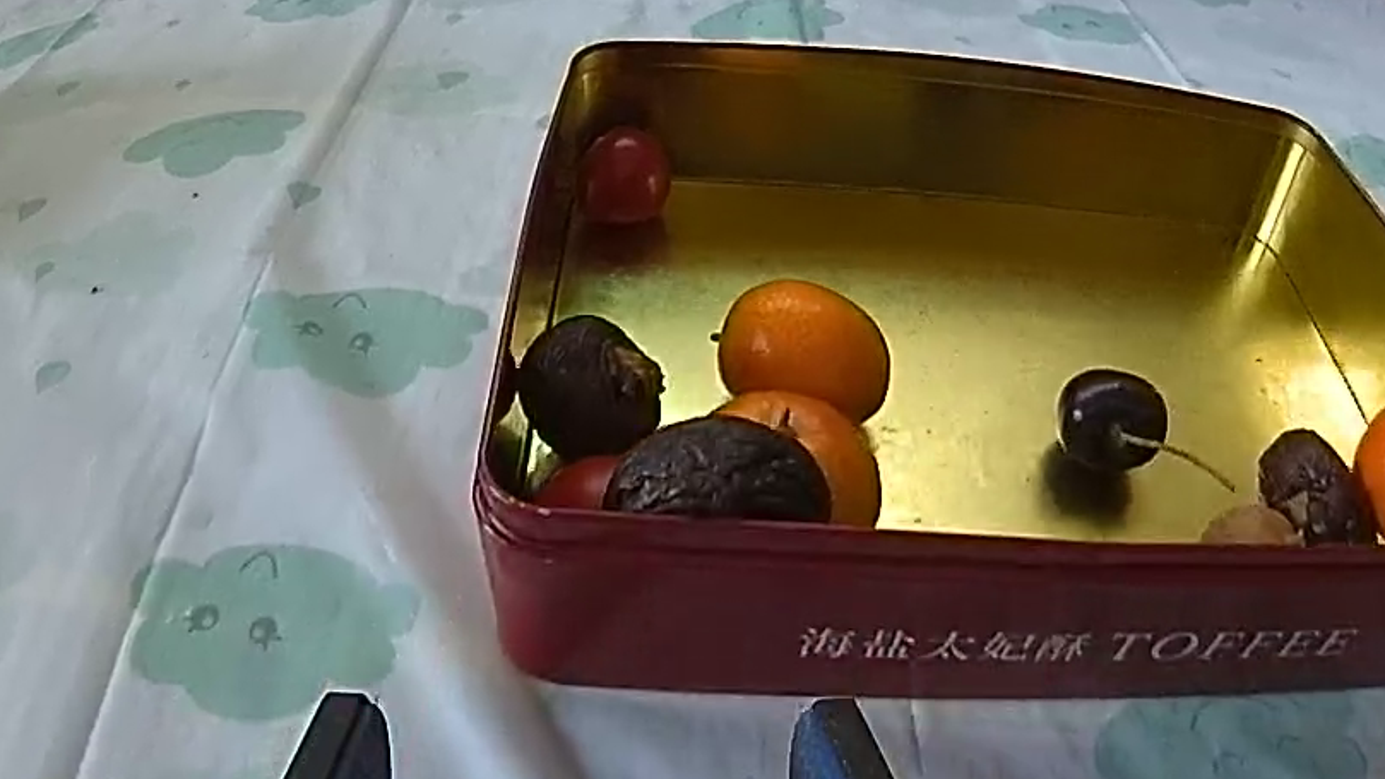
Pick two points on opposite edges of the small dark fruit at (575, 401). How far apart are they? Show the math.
True size ≈ 2.8 cm
Endpoints: (541, 436), (632, 345)
Apparent size = √((632 - 541)² + (436 - 345)²) = 129 px
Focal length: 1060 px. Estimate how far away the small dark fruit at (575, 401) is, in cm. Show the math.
Distance = focal length · true size / apparent size = 1060 · 2.8 / 129 = 23.0 cm
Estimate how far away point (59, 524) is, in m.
0.24
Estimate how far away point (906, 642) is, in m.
0.18
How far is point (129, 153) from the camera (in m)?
0.36
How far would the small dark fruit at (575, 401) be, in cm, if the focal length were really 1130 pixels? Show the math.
Distance = focal length · true size / apparent size = 1130 · 2.8 / 129 = 24.5 cm
